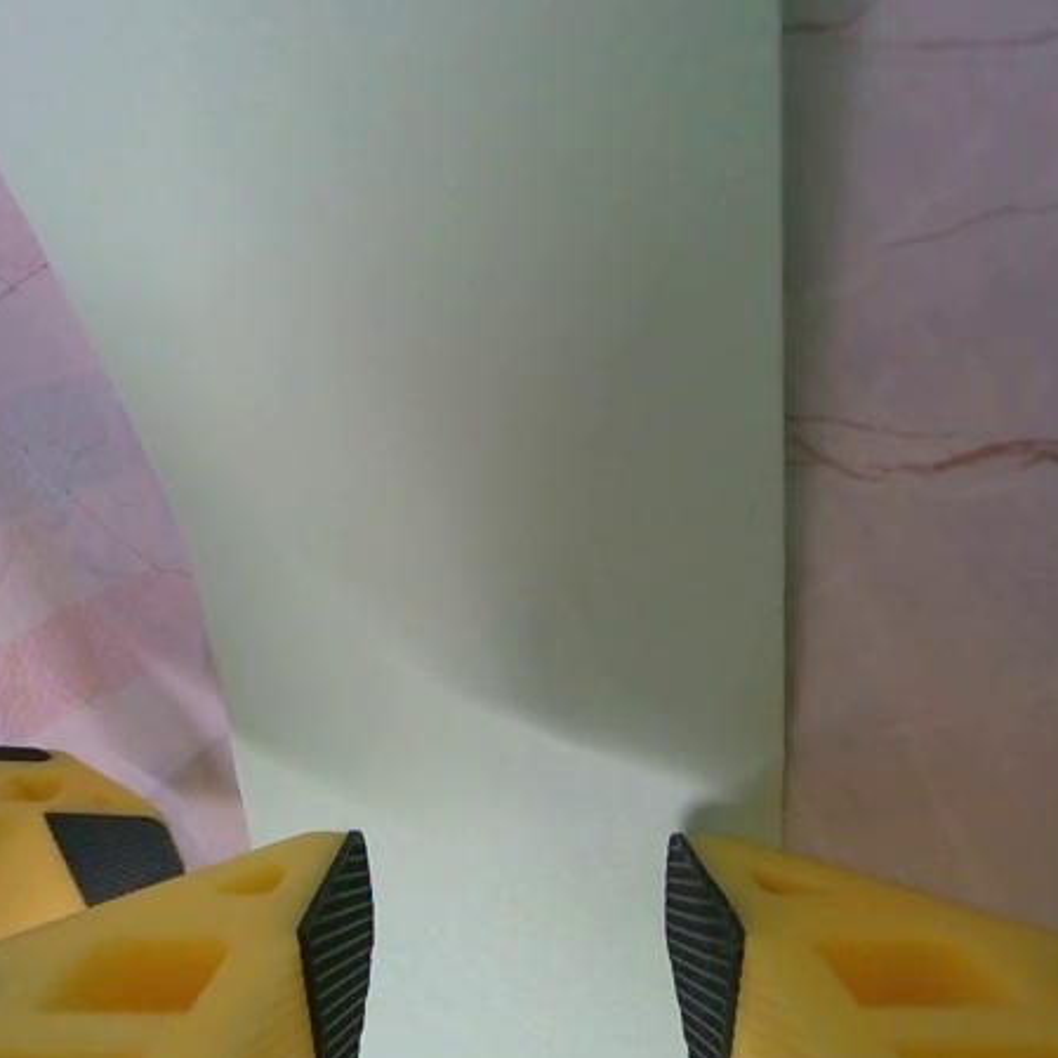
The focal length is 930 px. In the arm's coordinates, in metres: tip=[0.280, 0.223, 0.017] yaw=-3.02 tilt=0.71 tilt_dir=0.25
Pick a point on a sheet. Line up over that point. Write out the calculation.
Sheet: pixel (472, 385)
Where the gripper would land: (585, 814)
Offset right in the image ≈ -0.013 m
Offset up in the image ≈ 0.047 m
Image right, in the arm's axes = (cos(yaw), sin(yaw)) = (cos(-3.02), sin(-3.02)) = (-0.993, -0.121)
Image up, in the arm's axes = (-sin(yaw), cos(yaw)) = (0.121, -0.993)
Move = offset right × image right + offset up × image up = -0.013 × (-0.993, -0.121) + 0.047 × (0.121, -0.993) = (0.019, -0.045) m
New position = tip + move = (0.280, 0.223) + (0.019, -0.045) = (0.299, 0.178) m
Distance to move = √(0.019² + (-0.045)²) = 0.049 m
Lined up to begin with (within 0.02 m)? 0.049 ≥ 0.02, so no
